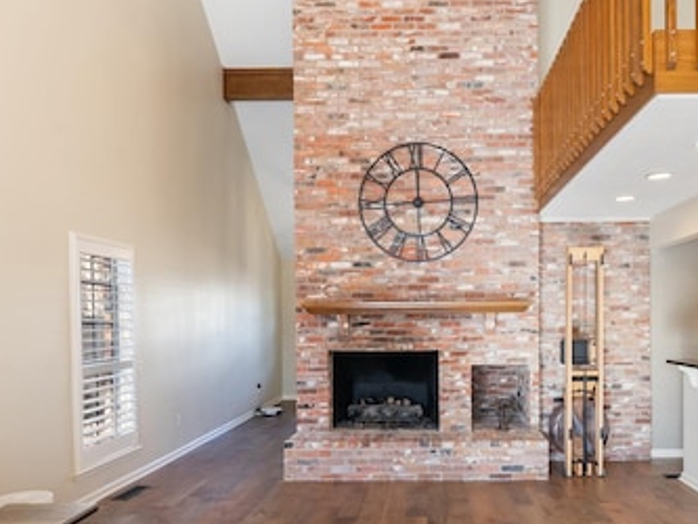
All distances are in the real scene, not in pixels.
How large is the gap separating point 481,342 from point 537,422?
0.90 metres

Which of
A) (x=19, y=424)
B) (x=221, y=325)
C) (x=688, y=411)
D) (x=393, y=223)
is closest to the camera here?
(x=19, y=424)

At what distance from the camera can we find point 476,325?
5618mm

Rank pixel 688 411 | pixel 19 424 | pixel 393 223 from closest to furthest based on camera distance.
1. pixel 19 424
2. pixel 688 411
3. pixel 393 223

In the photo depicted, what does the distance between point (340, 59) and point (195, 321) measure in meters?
3.08

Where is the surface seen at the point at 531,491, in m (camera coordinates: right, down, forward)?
(1.45, 1.82, 4.67)

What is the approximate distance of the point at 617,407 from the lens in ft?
18.4

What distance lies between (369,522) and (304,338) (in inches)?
81.4

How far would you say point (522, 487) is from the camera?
4808 mm

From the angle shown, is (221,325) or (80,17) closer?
(80,17)

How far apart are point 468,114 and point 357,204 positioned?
51.5 inches

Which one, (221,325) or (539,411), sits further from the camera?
(221,325)

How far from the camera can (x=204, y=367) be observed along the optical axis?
23.6 feet

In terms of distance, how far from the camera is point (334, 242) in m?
5.86

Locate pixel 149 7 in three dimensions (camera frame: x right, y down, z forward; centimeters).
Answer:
(-167, -217, 597)

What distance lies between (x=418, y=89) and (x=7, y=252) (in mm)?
3586

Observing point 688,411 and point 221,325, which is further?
point 221,325

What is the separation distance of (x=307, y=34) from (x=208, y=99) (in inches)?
70.7

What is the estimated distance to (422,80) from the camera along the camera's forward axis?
588cm

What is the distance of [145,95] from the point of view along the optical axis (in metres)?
5.83

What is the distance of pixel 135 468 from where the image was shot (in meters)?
5.47

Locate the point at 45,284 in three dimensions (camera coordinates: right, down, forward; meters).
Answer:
(-1.91, 0.17, 4.32)

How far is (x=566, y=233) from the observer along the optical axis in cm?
583
